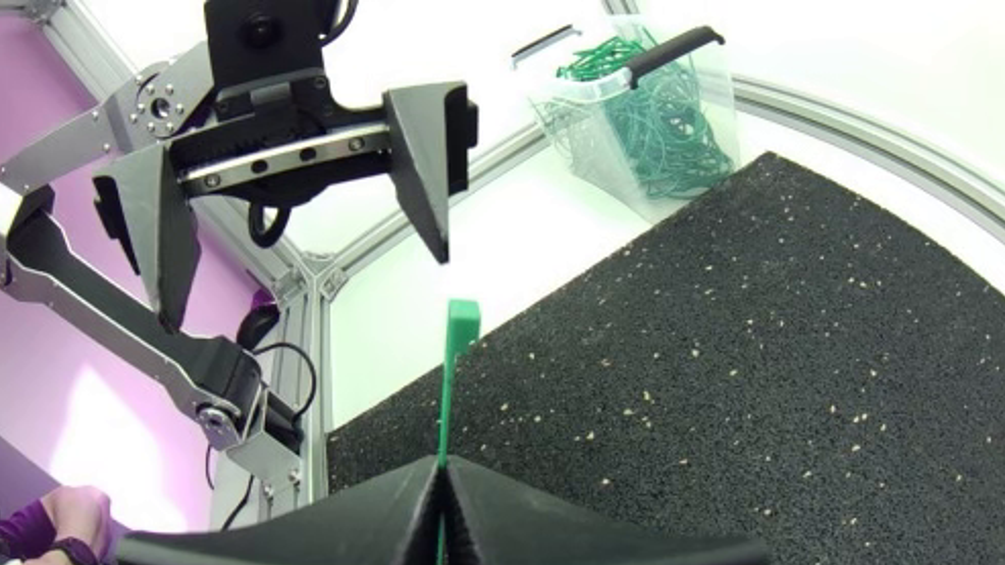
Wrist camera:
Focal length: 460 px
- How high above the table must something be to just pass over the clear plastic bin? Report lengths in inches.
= 6.7
